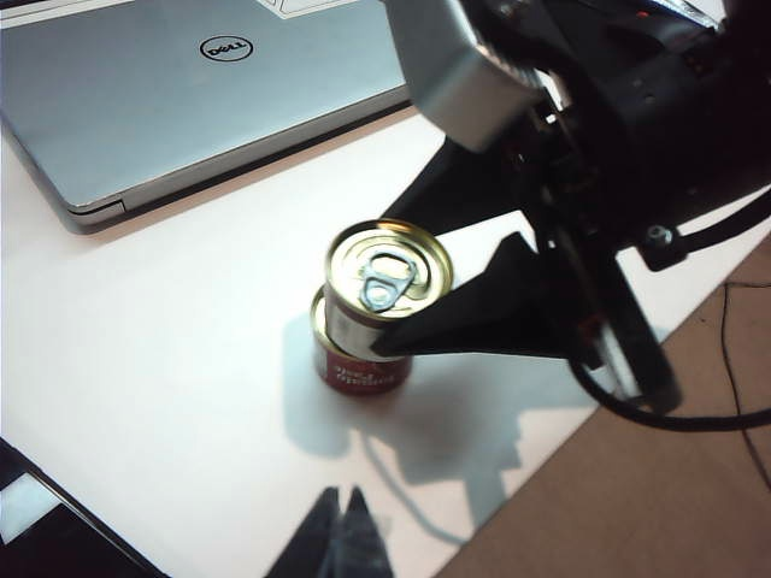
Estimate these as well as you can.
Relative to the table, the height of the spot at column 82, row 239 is 0 mm.
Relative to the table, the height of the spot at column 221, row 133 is 21 mm.
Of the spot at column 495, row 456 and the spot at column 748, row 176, the spot at column 495, row 456 is lower.
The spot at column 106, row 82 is 21 mm above the table.
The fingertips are 143 mm off the table.
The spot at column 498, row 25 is 176 mm above the table.
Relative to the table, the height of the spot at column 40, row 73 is 21 mm.
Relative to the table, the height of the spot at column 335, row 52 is 21 mm.
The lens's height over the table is 241 mm.
